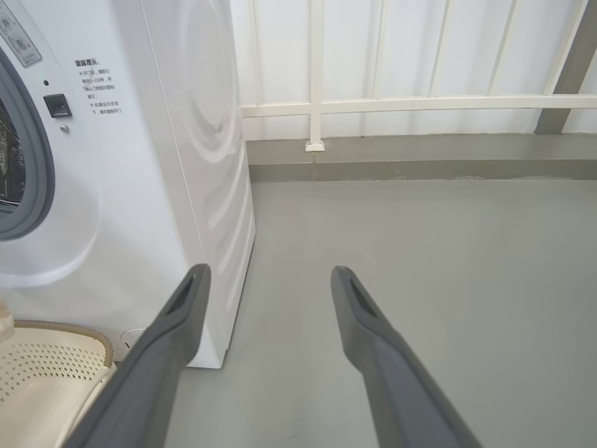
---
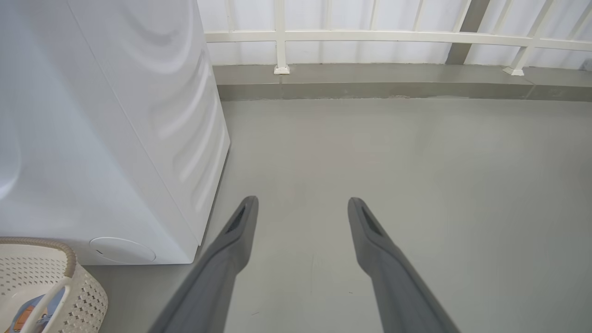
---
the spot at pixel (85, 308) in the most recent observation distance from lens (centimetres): 31.5
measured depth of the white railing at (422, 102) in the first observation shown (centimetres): 93.2
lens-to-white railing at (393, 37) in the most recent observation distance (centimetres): 82.3
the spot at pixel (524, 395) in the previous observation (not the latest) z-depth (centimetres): 45.9
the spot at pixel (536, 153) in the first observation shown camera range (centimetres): 96.6
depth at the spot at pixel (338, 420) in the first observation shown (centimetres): 43.6
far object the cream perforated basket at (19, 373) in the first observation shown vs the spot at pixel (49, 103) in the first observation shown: cream perforated basket at (19, 373) in the first observation shown
